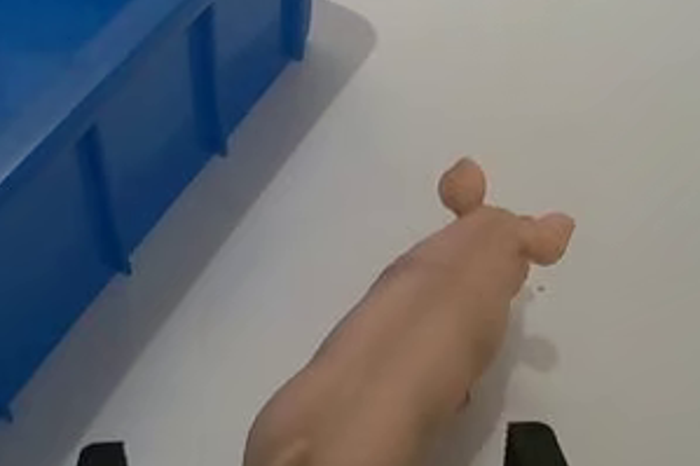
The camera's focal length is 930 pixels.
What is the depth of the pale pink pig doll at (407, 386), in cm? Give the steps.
Actual size ≈ 2.8 cm
Opposite edges: (328, 338), (456, 416)
Size in the image = √((456 − 328)² + (416 − 338)²) = 150 px
Depth = focal length × actual size / size in the image = 930 × 2.8 / 150 = 17.4 cm
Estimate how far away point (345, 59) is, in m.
0.289
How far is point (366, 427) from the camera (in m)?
0.159
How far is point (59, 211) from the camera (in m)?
0.194
